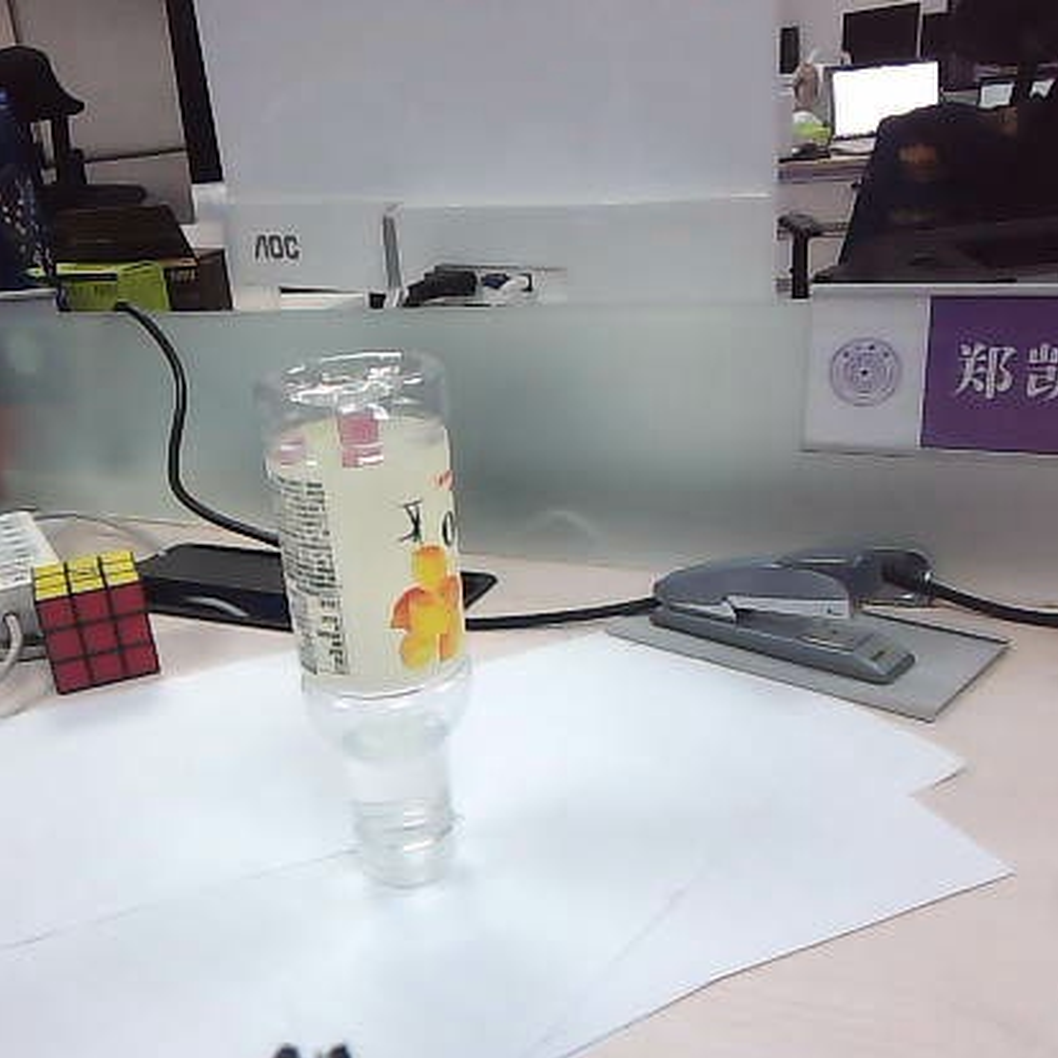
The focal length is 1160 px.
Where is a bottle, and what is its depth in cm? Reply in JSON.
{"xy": [374, 601], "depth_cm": 39.4}
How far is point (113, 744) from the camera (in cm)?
59.1
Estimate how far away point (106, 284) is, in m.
1.08
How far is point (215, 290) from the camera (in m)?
1.18
